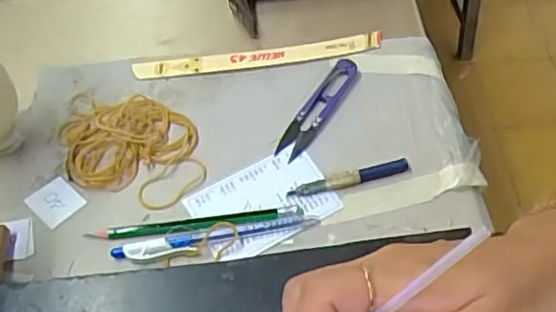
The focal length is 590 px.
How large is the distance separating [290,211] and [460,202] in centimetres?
11.8

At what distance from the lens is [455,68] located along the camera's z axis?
1445 mm

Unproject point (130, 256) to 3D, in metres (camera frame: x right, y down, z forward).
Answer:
(-0.097, 0.067, 0.393)

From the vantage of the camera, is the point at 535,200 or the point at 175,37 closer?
the point at 175,37

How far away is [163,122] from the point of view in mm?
457

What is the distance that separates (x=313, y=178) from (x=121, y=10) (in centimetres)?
25.3

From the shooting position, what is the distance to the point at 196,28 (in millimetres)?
511

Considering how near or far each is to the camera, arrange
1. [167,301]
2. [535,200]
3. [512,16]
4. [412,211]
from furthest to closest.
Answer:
[512,16] > [535,200] > [412,211] > [167,301]

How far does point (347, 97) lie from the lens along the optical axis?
0.464 m

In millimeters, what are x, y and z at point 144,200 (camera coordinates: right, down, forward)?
(-95, 32, 422)

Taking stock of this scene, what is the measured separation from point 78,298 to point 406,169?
0.769 feet

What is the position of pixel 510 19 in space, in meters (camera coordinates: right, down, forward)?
(0.606, -0.356, 1.543)

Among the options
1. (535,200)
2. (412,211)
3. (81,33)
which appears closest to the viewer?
(412,211)

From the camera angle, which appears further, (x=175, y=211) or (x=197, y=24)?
(x=197, y=24)

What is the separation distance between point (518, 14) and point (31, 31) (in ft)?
4.464

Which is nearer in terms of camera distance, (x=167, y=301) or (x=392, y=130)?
(x=167, y=301)

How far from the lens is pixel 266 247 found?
1.313 feet

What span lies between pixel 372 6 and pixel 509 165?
2.921 ft

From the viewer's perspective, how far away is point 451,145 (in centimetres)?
43.5

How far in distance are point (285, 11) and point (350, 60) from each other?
88mm

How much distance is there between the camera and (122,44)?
512 millimetres

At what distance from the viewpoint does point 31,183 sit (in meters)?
0.432

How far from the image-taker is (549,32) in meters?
1.514
